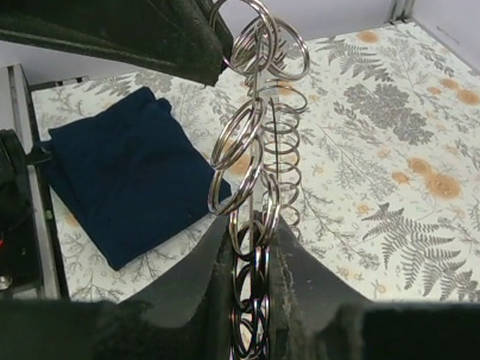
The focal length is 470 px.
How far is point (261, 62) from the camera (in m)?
0.146
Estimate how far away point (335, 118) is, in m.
0.685
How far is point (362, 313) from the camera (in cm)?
3.6
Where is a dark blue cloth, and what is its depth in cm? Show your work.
Pixel: (124, 168)
Edge pixels: (70, 209), (185, 135)
Size in pixels = sqrt((185 - 70)**2 + (209 - 135)**2) = 137 px
Physical size ~ 15.7 cm
Distance from the camera = focal length * physical size / size in pixels = 470 * 15.7 / 137 = 53.9 cm
